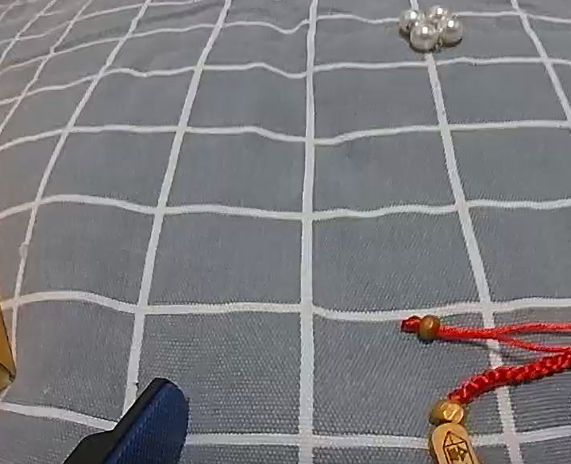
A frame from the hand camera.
| estimated depth of the spot at (361, 371) (cm) | 11.8 |
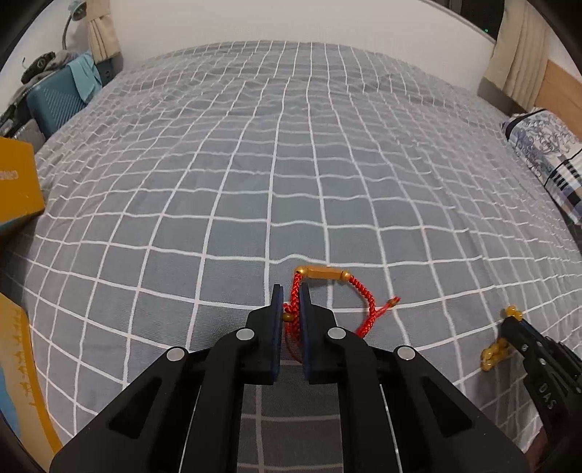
| estimated depth of the spot at (371, 317) (cm) | 13.7 |
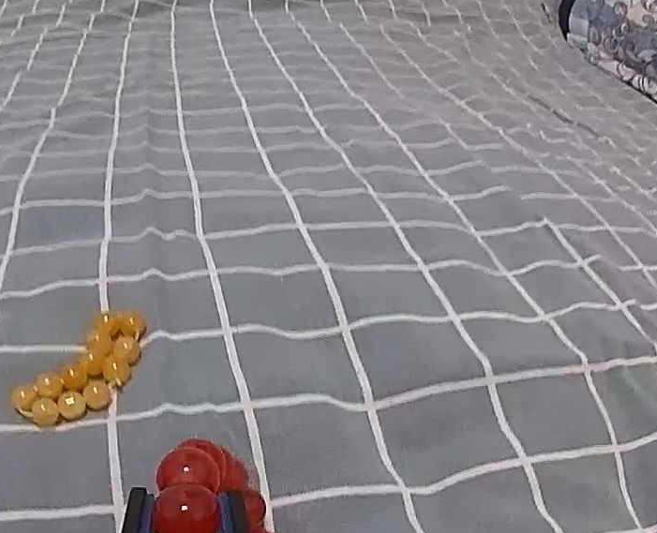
| estimated depth of the spot at (273, 271) (cm) | 25.9 |
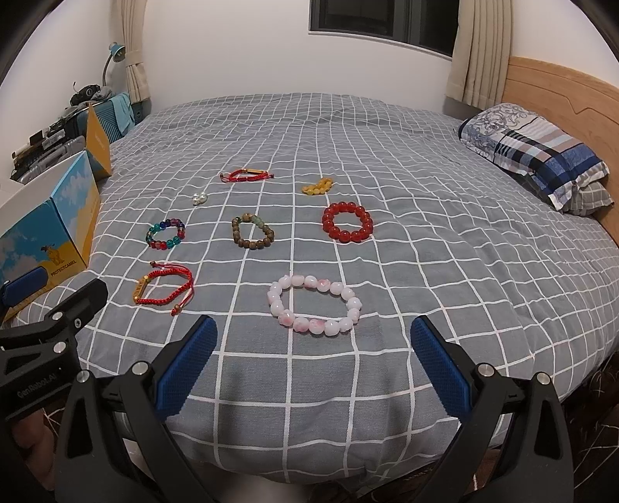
| estimated depth of the spot at (434, 119) (cm) | 92.2 |
